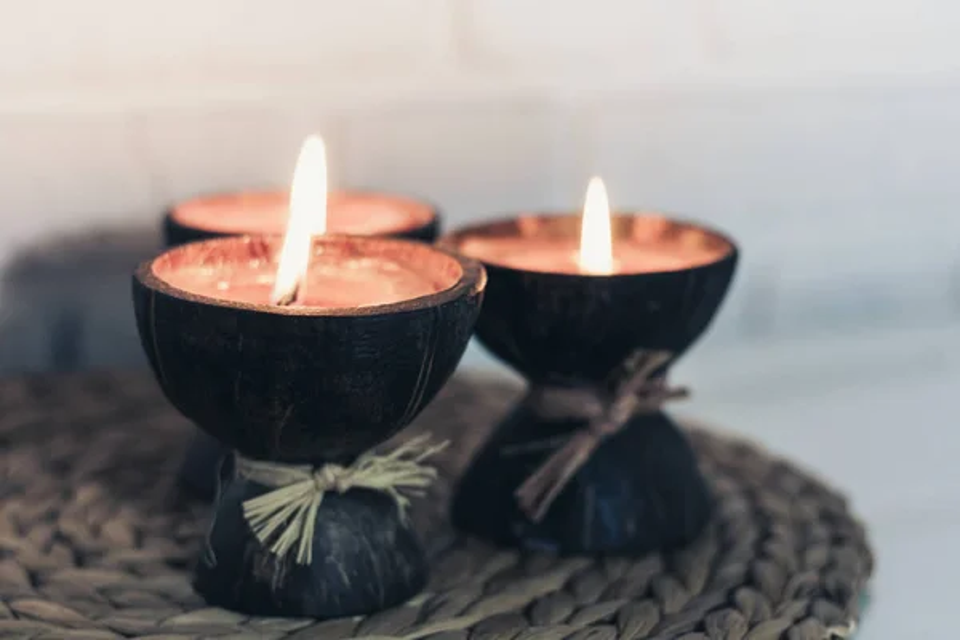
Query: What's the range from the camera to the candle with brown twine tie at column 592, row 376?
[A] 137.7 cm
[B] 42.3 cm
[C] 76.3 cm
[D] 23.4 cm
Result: [C] 76.3 cm
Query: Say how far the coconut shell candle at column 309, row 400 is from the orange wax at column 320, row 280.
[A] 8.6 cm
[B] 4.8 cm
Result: [A] 8.6 cm
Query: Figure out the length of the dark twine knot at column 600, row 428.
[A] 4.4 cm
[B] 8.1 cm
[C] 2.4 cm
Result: [B] 8.1 cm
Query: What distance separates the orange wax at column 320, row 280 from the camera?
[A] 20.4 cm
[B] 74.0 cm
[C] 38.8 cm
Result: [B] 74.0 cm
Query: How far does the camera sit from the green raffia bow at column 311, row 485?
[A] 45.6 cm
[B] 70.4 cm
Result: [B] 70.4 cm
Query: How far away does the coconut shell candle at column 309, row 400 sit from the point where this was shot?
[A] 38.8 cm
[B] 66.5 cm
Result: [B] 66.5 cm
